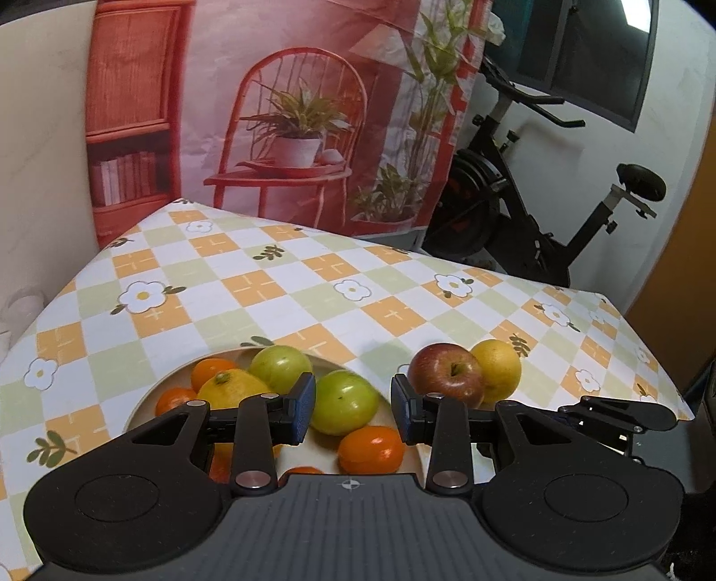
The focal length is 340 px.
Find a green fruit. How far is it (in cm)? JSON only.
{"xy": [347, 402], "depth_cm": 20.8}
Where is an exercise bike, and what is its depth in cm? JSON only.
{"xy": [468, 222], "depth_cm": 135.8}
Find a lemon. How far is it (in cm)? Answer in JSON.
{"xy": [500, 366], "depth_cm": 26.1}
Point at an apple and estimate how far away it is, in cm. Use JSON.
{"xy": [443, 368], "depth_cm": 23.9}
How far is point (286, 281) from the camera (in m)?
0.380
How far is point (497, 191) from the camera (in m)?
1.199
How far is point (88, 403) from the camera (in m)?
0.192
